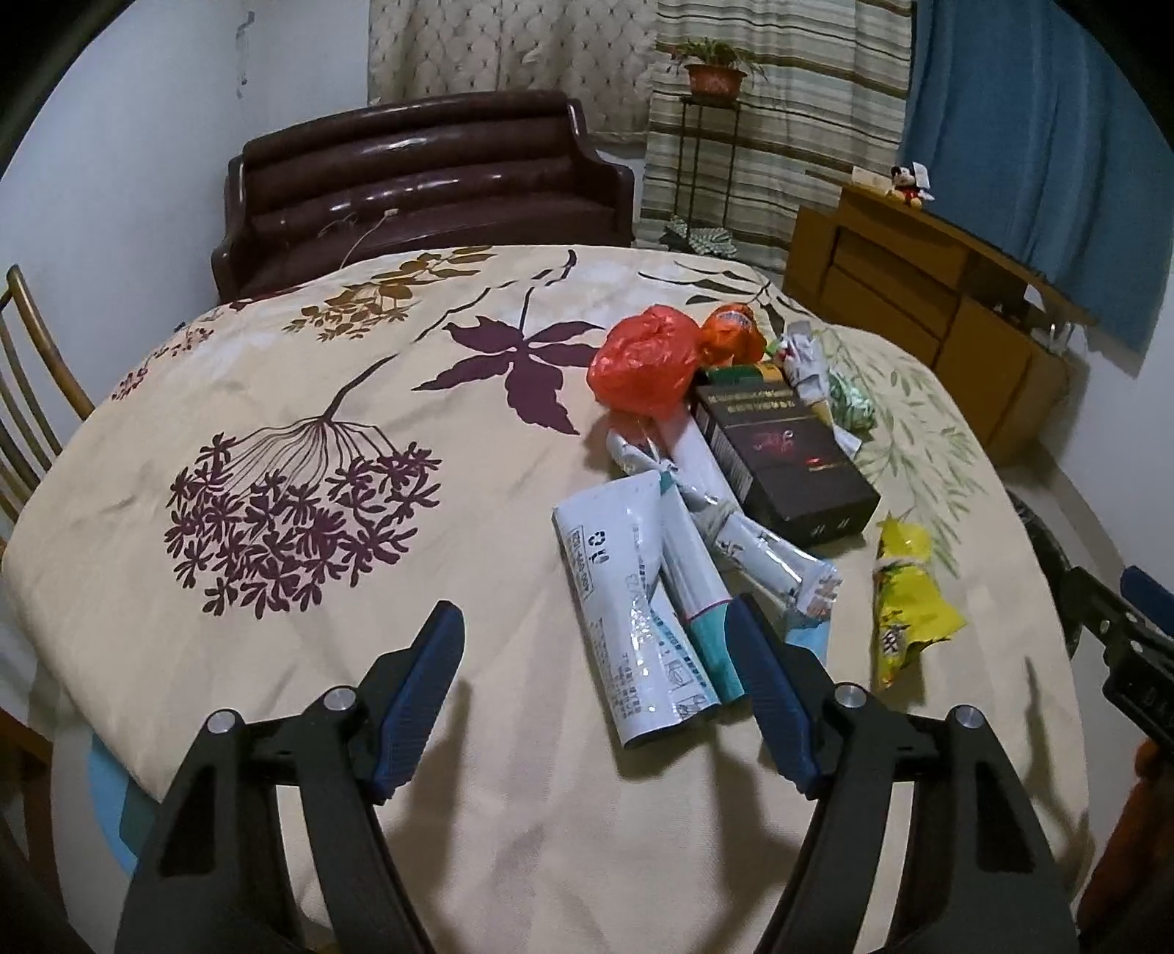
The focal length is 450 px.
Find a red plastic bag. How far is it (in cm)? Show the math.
Location: (646, 362)
Endpoints: (605, 339), (690, 382)
Apparent size = √((690 − 605)² + (382 − 339)²) = 95 px
True size ≈ 4.2 cm
Distance = focal length × true size ÷ apparent size = 450 × 4.2 ÷ 95 = 19.9 cm
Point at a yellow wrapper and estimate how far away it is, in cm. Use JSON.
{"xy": [915, 617], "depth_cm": 12.4}
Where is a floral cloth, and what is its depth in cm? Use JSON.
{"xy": [356, 448], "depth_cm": 20.1}
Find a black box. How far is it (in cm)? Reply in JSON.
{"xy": [784, 465], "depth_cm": 17.5}
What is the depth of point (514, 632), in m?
0.144
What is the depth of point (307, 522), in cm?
16.8
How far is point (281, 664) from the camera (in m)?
0.123
